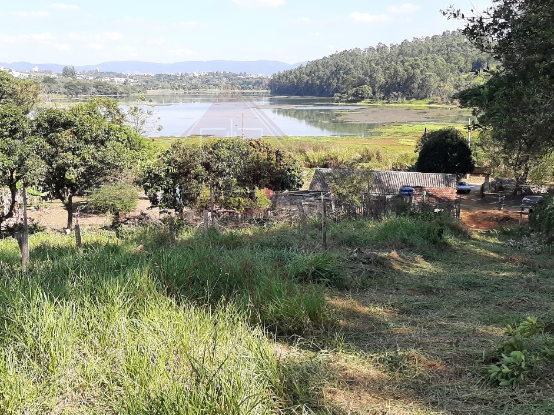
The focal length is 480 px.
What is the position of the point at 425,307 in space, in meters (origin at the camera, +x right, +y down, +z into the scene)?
(1.58, 1.08, 5.32)

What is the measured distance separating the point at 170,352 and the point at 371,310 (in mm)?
2564

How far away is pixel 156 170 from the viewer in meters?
20.7

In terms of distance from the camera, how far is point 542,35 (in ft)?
32.0

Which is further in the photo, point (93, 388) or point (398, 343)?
point (398, 343)

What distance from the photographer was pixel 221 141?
74.3 ft

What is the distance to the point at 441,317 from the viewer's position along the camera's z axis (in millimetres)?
4894

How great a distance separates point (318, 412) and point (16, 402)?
67.0 inches

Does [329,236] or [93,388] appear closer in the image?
[93,388]

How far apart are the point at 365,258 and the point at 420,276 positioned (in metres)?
0.78

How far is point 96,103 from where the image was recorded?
24.2 m

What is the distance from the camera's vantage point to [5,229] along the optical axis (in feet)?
58.7

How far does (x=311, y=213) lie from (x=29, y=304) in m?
11.9

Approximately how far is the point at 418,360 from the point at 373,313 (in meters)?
1.31

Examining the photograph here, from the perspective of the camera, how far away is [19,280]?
4166mm

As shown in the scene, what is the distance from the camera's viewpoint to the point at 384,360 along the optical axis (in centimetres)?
371

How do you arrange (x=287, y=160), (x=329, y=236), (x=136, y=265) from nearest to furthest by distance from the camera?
(x=136, y=265) → (x=329, y=236) → (x=287, y=160)

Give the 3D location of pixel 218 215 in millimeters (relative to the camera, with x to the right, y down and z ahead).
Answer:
(-2174, 291, 17704)

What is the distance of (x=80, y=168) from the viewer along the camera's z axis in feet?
58.1

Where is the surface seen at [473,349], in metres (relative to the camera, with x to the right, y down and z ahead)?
(1.52, 1.11, 3.89)

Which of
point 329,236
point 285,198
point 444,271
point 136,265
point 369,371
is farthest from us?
point 285,198

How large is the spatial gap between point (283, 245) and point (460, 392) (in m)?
4.89

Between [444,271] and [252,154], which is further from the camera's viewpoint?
[252,154]
